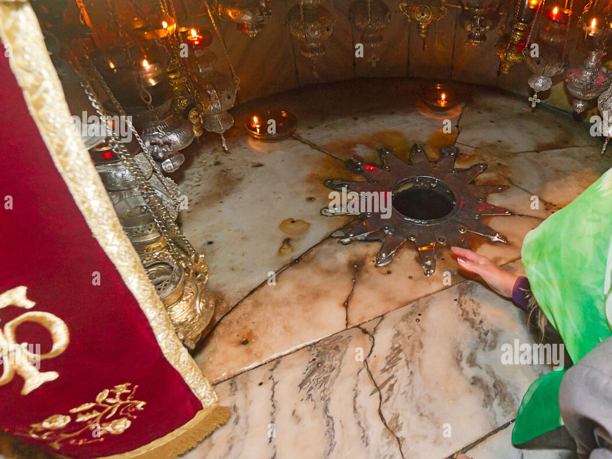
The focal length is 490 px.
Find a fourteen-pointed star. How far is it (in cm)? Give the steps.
Position in the image: (414, 205)
Edge pixels: (329, 203), (510, 213)
Apparent span = √((510 - 329)² + (213 - 203)²) = 181 px
Real span ≈ 49.0 cm
Distance from the camera = focal length · real span / apparent span = 490 · 49.0 / 181 = 132.7 cm
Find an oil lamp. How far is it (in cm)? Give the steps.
Position in the image: (210, 82)
Edge pixels: (195, 28), (224, 147)
Apparent span = √((224 - 195)² + (147 - 28)²) = 122 px
Real span ≈ 31.7 cm
Distance from the camera = focal length · real span / apparent span = 490 · 31.7 / 122 = 127.3 cm
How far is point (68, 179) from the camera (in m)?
0.594
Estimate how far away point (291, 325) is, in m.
1.029
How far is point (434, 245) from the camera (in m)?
1.182
